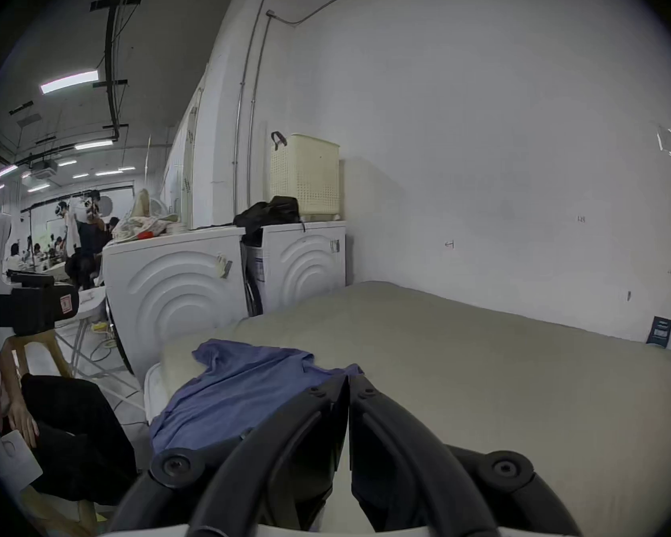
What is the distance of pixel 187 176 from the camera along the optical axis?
211.8cm

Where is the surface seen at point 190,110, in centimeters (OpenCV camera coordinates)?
(-174.2, -188.7, 192.8)

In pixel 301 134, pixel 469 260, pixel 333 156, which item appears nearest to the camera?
pixel 469 260

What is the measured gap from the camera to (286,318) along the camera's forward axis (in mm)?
822

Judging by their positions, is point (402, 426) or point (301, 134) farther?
point (301, 134)

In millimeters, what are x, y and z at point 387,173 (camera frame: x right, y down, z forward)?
(290, -546, 1212)

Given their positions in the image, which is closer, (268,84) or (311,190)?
(311,190)

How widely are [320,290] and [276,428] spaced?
1.184 metres

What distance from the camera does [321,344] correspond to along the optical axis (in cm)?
64.3

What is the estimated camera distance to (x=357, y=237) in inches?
56.54

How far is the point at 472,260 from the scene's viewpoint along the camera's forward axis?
955mm

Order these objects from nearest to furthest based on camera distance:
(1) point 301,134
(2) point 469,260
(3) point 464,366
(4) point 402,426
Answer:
(4) point 402,426
(3) point 464,366
(2) point 469,260
(1) point 301,134

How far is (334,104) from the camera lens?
1.374 metres

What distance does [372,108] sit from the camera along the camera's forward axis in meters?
1.179

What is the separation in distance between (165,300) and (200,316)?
15.5 cm

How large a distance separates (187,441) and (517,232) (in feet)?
4.218

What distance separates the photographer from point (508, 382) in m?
0.394

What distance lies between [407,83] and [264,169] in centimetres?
128.4

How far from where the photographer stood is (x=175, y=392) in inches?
15.25

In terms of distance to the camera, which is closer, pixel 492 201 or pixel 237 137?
pixel 492 201

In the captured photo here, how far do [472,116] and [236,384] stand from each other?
1390 mm

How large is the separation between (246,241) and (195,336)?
0.464 metres

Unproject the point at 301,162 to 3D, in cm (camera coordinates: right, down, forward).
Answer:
(-18.7, -57.2, 113.5)
